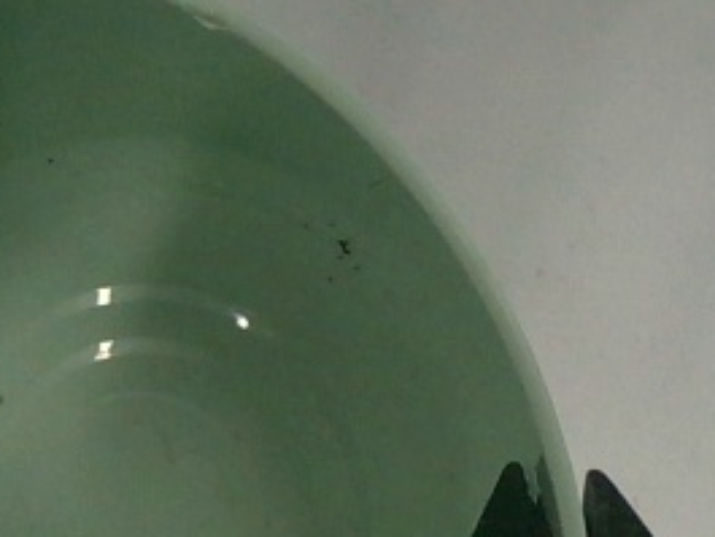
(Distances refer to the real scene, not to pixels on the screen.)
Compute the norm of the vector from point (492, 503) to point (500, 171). around 0.205 metres
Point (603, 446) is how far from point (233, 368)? around 0.143 metres
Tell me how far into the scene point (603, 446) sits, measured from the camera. around 0.260 metres
